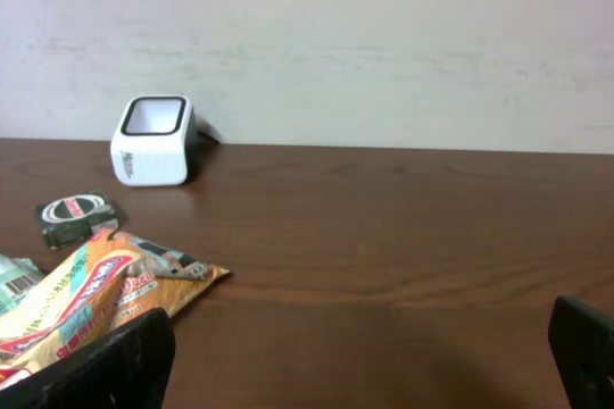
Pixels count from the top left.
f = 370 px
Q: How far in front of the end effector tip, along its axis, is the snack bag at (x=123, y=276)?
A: 157 mm
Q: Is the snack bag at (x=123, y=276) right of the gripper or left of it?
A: left
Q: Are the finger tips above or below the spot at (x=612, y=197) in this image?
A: below
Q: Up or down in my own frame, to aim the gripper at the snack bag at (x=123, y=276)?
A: down
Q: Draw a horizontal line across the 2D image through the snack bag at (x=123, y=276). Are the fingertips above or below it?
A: below
